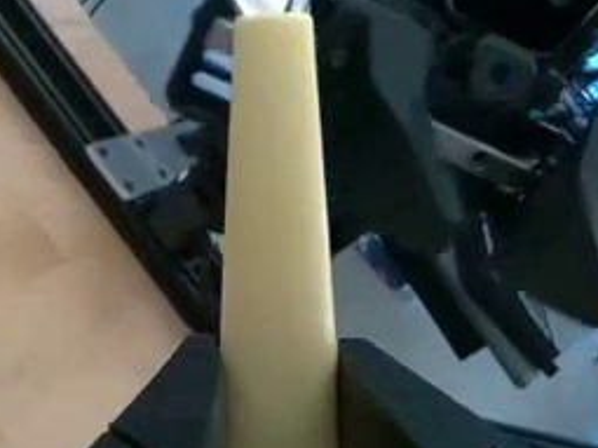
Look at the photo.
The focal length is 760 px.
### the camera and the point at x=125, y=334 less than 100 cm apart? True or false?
True.

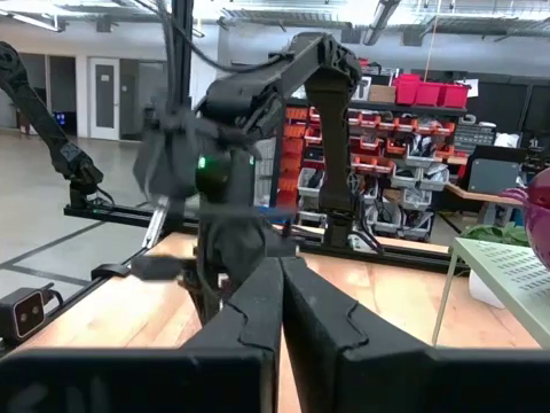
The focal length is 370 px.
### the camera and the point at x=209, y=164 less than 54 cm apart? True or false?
True.

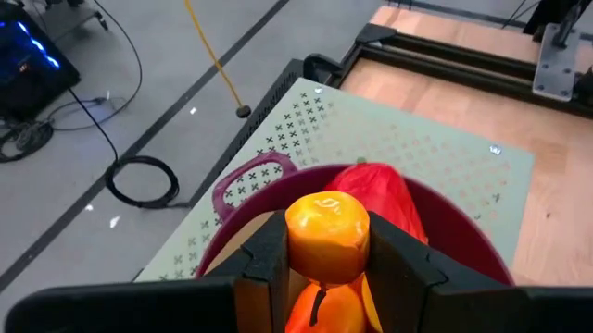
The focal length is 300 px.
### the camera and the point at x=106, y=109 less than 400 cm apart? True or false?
True.

